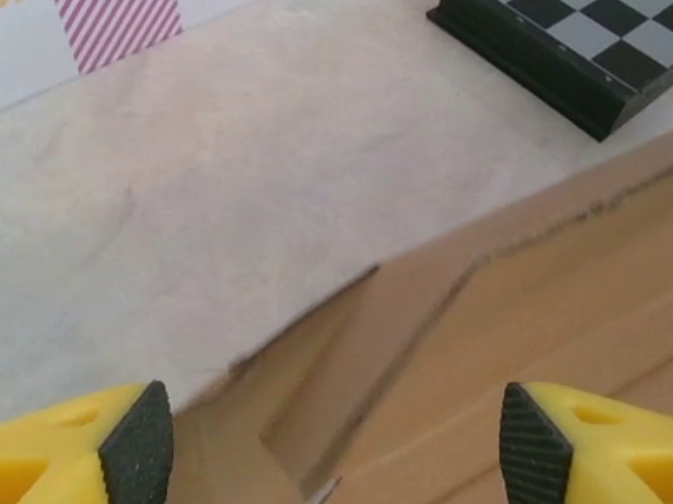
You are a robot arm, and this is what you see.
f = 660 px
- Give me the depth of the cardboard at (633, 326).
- About 346 mm.
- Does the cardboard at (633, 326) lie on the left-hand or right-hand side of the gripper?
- Right.
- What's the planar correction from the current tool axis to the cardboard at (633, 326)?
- 161 mm right; 154 mm down.
